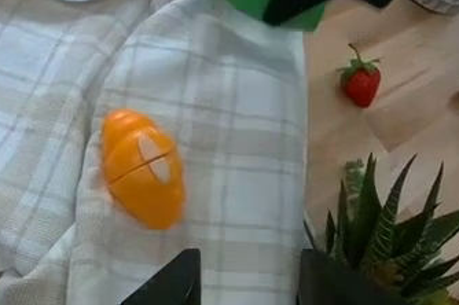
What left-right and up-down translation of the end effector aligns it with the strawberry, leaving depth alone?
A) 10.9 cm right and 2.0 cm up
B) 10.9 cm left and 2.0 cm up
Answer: A
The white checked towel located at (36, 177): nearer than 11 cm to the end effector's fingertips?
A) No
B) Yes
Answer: A
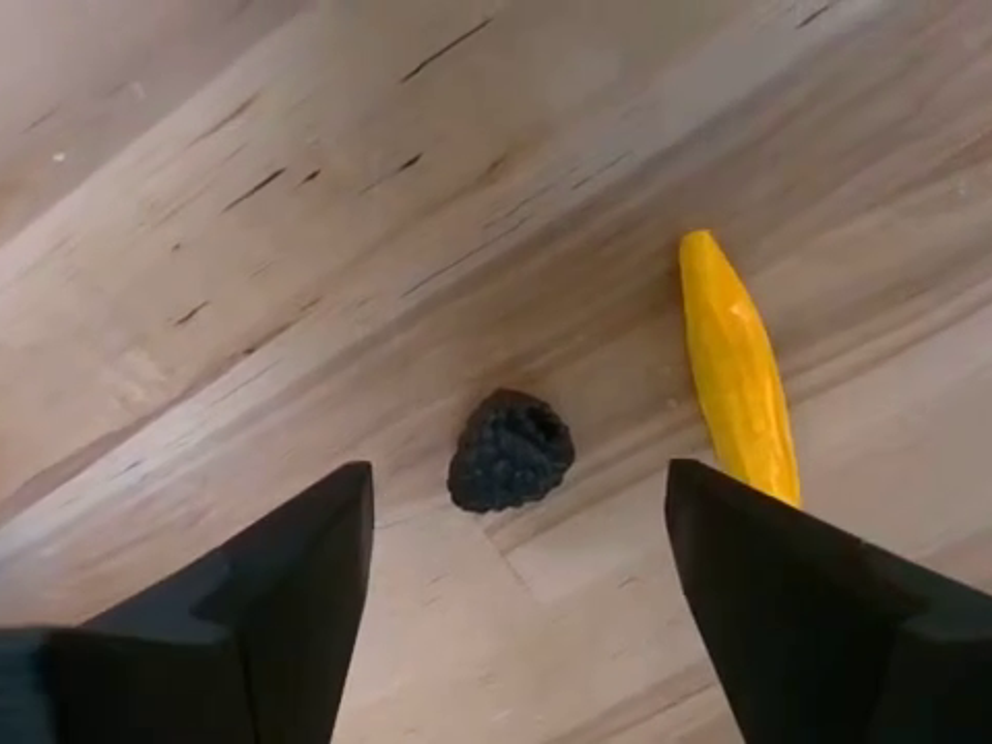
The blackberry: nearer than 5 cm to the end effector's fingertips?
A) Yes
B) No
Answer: A
